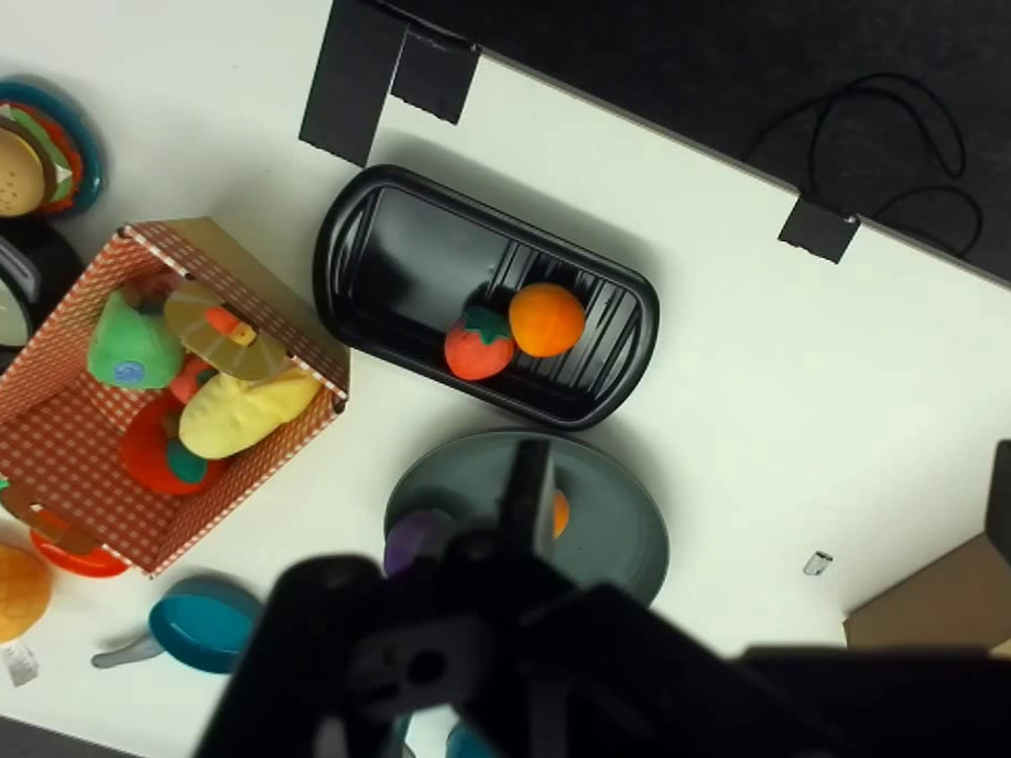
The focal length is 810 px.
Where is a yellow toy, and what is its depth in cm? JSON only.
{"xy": [239, 409], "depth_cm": 58.7}
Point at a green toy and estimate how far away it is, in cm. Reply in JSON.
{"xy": [137, 348], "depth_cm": 57.1}
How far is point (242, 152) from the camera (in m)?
0.582
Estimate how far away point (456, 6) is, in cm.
127.0
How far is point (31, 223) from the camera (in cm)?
58.4
